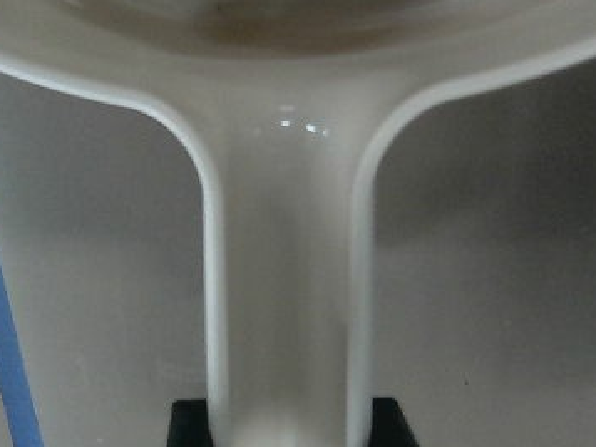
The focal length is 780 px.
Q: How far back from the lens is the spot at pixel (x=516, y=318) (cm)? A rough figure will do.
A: approx. 22 centimetres
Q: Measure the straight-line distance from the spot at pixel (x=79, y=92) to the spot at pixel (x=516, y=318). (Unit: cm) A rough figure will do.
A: approx. 14 centimetres
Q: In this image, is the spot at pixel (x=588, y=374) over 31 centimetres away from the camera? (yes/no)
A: no
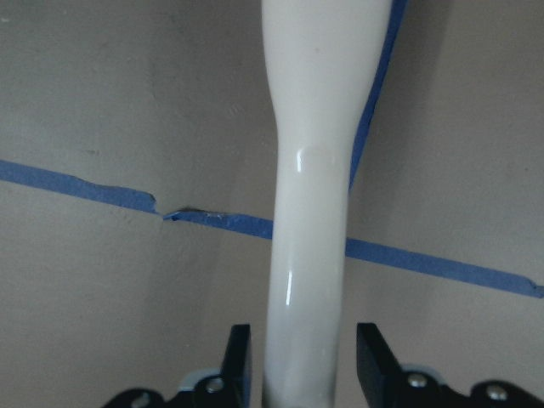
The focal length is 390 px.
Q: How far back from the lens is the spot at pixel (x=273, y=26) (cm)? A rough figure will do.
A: approx. 11 centimetres
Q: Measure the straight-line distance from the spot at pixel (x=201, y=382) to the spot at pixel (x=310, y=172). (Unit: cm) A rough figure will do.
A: approx. 7 centimetres
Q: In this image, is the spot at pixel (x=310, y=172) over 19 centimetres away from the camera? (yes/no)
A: no
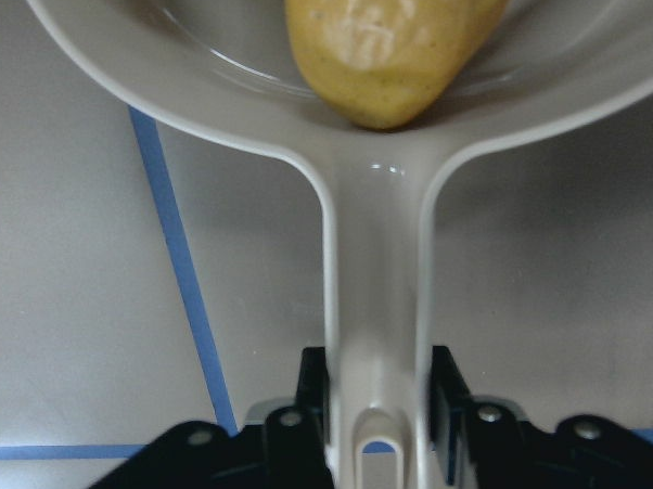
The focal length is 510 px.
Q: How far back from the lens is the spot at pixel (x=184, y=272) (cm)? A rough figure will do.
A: approx. 23 centimetres
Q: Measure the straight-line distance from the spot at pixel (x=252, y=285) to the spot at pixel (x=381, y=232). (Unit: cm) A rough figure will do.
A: approx. 9 centimetres
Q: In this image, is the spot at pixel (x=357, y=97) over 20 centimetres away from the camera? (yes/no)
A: no
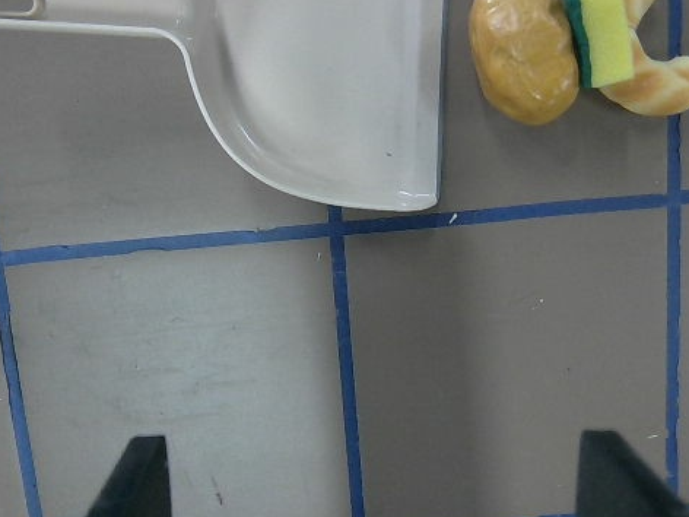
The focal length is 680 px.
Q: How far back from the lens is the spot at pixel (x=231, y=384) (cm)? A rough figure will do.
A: approx. 49 centimetres
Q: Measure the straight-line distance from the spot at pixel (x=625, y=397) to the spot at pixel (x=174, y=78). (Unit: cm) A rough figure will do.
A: approx. 39 centimetres
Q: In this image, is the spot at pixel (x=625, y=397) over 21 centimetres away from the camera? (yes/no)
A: yes
